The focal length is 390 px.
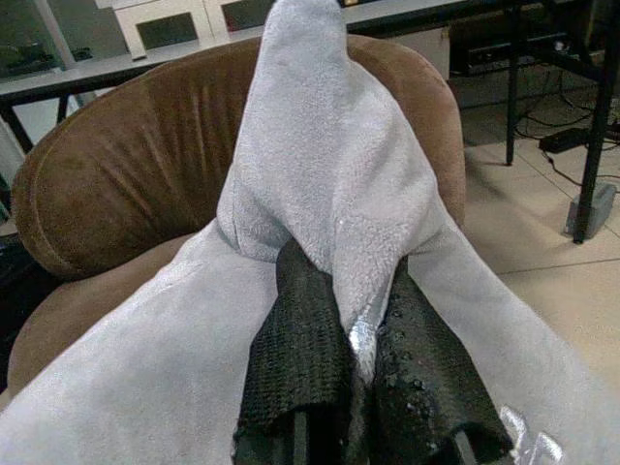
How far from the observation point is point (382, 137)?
3.78 inches

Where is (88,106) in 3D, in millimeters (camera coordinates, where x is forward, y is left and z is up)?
(858, 479, 270)

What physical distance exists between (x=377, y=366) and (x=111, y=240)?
2.889 feet

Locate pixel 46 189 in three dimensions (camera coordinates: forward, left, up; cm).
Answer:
(77.3, 51.3, 7.9)

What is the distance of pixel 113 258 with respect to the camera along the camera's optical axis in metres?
0.841

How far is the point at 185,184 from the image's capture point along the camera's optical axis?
0.872 metres

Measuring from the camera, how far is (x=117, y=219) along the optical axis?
0.837 meters

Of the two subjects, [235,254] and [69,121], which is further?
[69,121]

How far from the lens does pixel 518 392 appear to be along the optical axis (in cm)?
9.8

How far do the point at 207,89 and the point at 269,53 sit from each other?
0.815 meters

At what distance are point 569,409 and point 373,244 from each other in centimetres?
7.1

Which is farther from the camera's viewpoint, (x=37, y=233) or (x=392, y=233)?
(x=37, y=233)

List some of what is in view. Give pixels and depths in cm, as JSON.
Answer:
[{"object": "pillow", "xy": [311, 145], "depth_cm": 9.6}]

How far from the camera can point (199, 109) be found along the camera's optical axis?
2.768ft

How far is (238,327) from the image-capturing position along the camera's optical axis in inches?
4.05

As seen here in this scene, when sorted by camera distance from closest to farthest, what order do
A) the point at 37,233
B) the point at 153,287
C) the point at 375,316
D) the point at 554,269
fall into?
the point at 375,316 → the point at 153,287 → the point at 37,233 → the point at 554,269

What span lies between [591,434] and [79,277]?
91.2 centimetres

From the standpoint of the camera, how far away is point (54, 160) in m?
0.789
